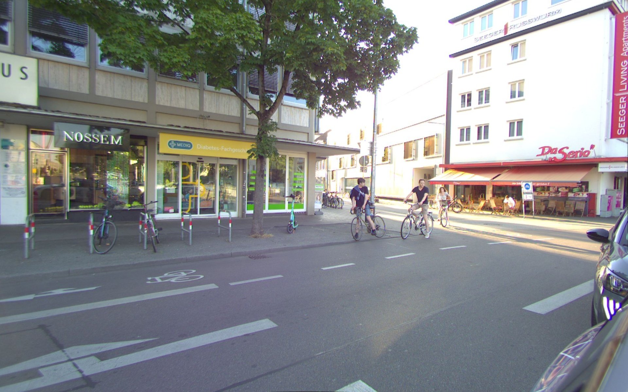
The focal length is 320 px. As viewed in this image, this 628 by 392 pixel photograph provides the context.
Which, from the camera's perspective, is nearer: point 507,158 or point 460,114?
point 507,158

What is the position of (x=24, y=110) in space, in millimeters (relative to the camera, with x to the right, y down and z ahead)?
(-7364, -2040, 8382)

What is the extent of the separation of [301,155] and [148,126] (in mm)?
7255

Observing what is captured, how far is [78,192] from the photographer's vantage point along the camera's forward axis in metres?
11.6

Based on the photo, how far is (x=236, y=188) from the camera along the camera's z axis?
1391cm

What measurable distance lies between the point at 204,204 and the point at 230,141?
10.6ft

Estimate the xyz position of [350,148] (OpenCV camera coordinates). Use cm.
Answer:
(189, -197, 1516)

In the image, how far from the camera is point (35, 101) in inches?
396

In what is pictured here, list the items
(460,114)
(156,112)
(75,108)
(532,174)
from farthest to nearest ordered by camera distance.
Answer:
(460,114)
(532,174)
(156,112)
(75,108)

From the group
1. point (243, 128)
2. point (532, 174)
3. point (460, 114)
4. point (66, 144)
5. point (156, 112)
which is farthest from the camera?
point (460, 114)

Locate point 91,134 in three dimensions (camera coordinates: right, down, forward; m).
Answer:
(-6.45, -1.64, 9.58)

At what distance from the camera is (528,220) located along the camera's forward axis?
16471mm

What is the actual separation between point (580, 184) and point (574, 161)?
5.00ft

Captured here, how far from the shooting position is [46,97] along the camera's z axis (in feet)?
33.5

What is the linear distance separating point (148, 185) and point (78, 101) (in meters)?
3.37

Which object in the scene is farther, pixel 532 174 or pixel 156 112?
pixel 532 174

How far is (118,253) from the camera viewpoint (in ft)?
22.8

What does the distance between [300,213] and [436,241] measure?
301 inches

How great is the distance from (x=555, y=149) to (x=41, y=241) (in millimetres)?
26100

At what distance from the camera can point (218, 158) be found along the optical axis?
1342cm

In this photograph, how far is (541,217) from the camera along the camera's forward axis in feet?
60.4

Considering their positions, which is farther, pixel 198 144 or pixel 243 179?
pixel 243 179

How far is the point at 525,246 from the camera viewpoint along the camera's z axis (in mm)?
8742
